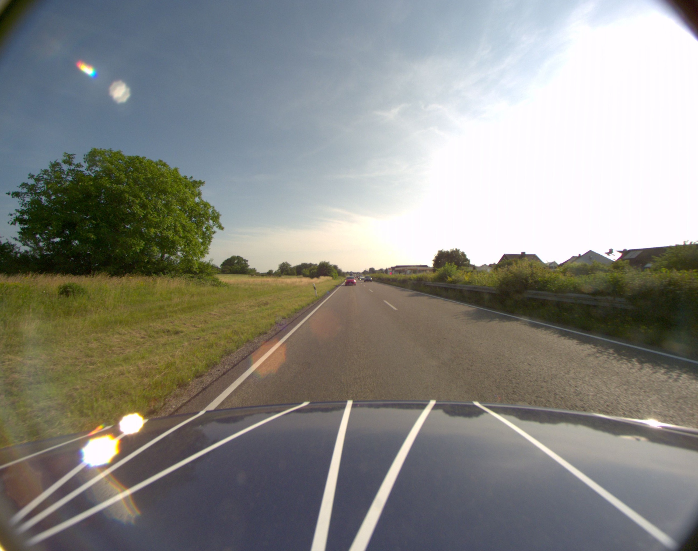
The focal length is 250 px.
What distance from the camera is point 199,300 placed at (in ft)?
42.9

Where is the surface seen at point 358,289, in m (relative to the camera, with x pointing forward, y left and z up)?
(27.04, -0.88, -1.29)

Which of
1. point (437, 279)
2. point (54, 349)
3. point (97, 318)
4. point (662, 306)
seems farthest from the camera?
point (437, 279)

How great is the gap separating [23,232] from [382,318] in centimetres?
2511

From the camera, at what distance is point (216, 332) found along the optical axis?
771cm

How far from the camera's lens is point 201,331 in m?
8.14

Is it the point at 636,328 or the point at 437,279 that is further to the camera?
the point at 437,279

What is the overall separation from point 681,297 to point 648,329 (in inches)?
38.1

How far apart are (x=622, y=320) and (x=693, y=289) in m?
1.51

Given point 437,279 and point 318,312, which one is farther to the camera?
point 437,279

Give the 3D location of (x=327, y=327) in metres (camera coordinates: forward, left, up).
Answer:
(8.13, 0.74, -1.61)

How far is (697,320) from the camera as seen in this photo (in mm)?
4701

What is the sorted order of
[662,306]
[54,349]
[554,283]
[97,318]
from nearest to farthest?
[662,306], [54,349], [97,318], [554,283]

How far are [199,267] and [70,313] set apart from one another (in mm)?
14268

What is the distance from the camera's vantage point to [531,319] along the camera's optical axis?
846 cm

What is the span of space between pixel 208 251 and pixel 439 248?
63.9m

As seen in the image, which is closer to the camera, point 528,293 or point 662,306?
point 662,306

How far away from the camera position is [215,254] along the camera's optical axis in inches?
901

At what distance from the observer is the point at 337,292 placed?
24.0 metres

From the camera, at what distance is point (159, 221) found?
17.4 meters

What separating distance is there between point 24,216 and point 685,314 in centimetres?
2830

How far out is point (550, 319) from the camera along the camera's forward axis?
25.1 ft

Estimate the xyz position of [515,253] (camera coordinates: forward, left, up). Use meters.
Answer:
(78.57, -52.90, 7.97)
